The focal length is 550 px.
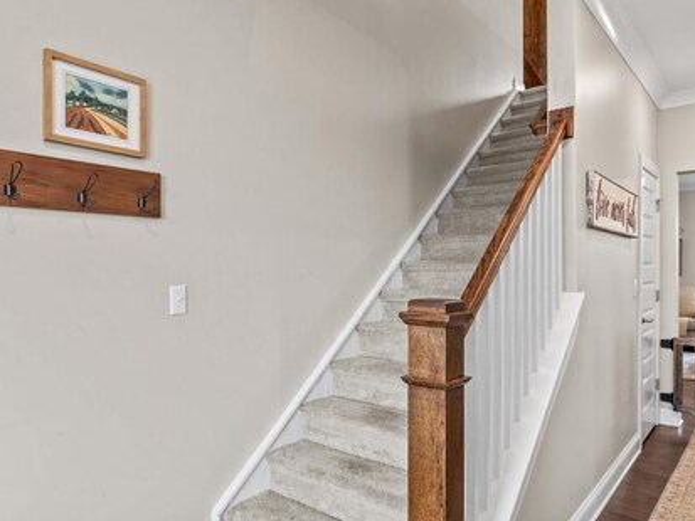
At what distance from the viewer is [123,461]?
6.12 ft

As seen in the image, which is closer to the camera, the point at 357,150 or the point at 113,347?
the point at 113,347

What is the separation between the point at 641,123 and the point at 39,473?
14.0ft

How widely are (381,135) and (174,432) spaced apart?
6.75 ft

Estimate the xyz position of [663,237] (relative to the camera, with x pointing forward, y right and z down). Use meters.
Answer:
(4.84, 2.57, -0.18)

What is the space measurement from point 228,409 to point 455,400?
3.58ft

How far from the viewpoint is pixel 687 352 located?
25.6 feet

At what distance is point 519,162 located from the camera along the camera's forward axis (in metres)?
4.25

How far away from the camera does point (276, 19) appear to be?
251 centimetres

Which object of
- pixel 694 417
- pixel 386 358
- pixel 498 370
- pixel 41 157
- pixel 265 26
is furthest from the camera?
pixel 694 417

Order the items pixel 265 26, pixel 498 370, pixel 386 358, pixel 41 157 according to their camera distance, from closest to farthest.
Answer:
1. pixel 41 157
2. pixel 498 370
3. pixel 265 26
4. pixel 386 358

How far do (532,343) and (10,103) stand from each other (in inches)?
81.9

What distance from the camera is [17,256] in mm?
1572

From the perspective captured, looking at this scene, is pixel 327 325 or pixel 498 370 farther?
pixel 327 325

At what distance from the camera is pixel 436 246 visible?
11.6 ft

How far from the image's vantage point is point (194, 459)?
211 cm

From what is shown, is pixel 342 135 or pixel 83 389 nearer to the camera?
pixel 83 389

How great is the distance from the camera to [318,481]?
86.5 inches

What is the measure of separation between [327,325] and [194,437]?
945mm

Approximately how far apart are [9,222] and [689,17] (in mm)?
3570

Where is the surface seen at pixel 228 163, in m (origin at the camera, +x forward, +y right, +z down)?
(2.26, -0.51, -0.41)

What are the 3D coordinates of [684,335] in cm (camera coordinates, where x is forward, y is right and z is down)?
(747, 420, 95)

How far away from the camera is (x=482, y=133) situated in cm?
458
